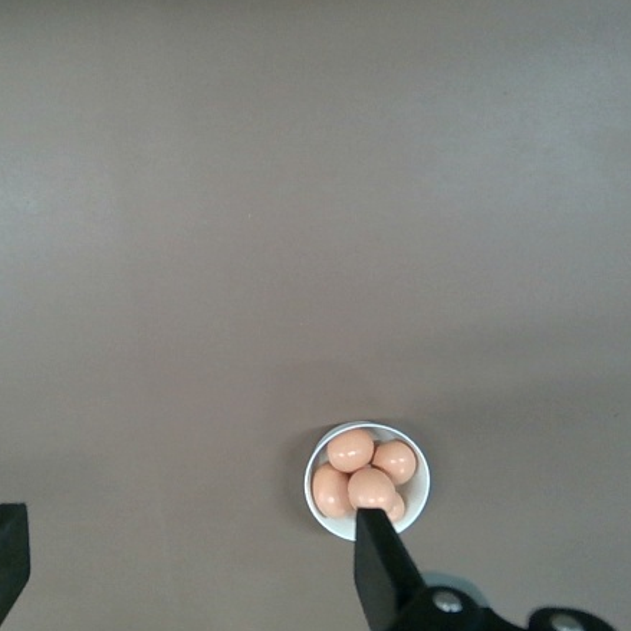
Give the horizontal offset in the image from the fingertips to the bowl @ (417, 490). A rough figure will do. right by 0.19 meters
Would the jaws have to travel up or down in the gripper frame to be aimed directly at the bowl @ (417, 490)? down
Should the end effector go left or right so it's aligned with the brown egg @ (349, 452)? right
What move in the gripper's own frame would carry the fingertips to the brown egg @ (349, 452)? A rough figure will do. right by 0.12 meters, then down by 0.11 meters, then forward by 0.35 meters
